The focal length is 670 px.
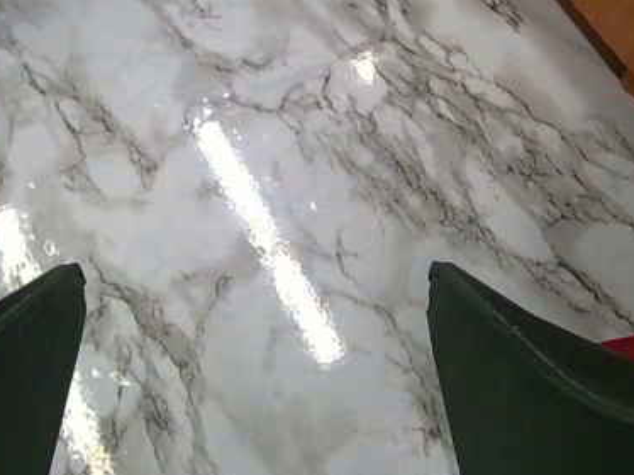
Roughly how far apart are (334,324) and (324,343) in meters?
0.012

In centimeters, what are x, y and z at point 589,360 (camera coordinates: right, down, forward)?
(3.6, 1.6, 9.2)

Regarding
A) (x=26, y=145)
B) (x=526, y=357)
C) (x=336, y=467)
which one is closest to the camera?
(x=526, y=357)

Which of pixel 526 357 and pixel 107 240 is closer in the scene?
pixel 526 357

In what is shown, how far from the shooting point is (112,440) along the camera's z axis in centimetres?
34.8

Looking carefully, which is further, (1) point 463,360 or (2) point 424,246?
(2) point 424,246

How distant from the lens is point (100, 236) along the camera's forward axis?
0.389 meters

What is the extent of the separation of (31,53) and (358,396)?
1.017 feet

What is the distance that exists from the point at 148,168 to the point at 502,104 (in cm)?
22.9

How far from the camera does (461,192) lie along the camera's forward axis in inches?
15.97

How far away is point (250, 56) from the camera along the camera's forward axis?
0.439 metres

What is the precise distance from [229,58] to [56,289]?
33.6 cm

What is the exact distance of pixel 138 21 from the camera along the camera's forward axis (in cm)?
44.7

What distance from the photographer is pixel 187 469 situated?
345 millimetres

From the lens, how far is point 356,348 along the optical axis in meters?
0.370

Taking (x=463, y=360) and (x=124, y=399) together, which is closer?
(x=463, y=360)

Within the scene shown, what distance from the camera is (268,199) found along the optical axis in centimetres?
40.1

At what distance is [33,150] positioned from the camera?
1.342ft

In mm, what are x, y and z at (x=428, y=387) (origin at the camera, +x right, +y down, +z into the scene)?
(58, 79, 363)

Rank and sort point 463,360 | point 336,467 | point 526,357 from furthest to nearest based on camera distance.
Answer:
point 336,467 > point 463,360 > point 526,357

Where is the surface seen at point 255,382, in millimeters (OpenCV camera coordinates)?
(-34, 77, 361)

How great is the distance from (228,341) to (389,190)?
0.131 meters

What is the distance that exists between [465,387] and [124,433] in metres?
0.272
